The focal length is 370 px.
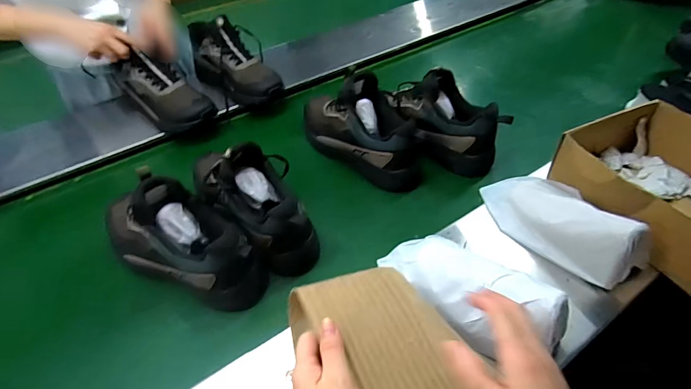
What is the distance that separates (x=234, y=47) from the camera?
2.794 feet

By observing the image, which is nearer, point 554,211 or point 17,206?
point 554,211

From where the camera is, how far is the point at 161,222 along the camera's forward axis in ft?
1.718

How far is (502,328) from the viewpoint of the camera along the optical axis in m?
0.299

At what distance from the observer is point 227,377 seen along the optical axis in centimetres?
46.9

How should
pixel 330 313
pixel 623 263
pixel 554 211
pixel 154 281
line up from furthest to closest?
1. pixel 154 281
2. pixel 554 211
3. pixel 623 263
4. pixel 330 313

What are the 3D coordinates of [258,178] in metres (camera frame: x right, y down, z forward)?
(-0.138, -0.025, 0.594)

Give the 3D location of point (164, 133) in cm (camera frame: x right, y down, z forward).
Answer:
(-40.8, -13.6, 83.9)

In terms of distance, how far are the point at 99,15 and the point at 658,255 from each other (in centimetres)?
111.6

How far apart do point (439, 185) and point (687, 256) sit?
0.352m

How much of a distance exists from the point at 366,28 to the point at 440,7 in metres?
0.344

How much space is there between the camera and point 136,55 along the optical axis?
0.788 m

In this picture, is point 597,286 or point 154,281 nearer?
point 597,286

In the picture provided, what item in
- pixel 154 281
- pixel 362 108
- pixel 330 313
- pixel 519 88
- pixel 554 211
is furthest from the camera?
pixel 519 88

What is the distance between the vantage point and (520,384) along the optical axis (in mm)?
271

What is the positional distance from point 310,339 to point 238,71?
0.666m

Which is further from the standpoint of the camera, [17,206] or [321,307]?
[17,206]

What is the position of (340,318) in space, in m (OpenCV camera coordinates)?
(-0.005, 0.120, 0.362)

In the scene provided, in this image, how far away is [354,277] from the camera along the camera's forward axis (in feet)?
1.359

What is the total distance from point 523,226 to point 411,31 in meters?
1.213

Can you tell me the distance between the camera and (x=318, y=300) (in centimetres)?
37.6

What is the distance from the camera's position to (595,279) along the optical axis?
504mm

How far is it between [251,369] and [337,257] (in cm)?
21.2
